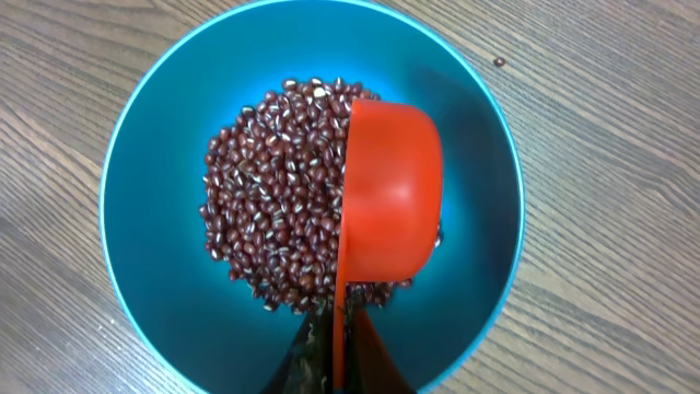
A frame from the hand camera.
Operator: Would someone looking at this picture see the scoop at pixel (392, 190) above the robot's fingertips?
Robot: yes
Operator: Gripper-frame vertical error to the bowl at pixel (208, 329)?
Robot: down: 5.5 cm
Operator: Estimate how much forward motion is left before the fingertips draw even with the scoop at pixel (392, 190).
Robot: 1.6 cm
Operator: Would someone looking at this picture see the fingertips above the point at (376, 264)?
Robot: no
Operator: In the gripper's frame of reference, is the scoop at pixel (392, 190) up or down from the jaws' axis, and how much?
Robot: up: 3.2 cm
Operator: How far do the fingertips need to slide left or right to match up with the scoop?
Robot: right: 1.2 cm
